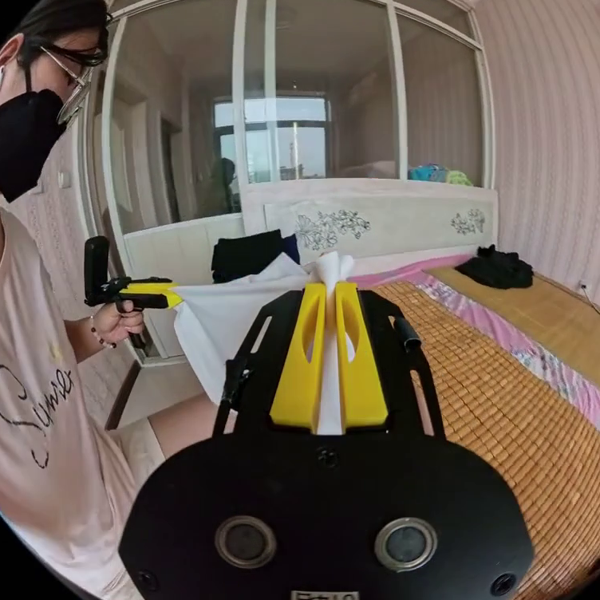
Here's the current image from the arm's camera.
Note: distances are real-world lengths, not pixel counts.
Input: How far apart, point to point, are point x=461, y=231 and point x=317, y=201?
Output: ~116.4 cm
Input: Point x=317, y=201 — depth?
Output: 110.2 cm or so.
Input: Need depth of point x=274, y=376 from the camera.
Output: The camera is 7.3 cm from point x=274, y=376.
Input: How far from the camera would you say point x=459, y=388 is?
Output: 55.8 cm or so.
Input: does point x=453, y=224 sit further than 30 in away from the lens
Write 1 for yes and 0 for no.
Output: 1
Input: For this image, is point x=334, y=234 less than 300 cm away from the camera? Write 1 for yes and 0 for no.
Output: 1
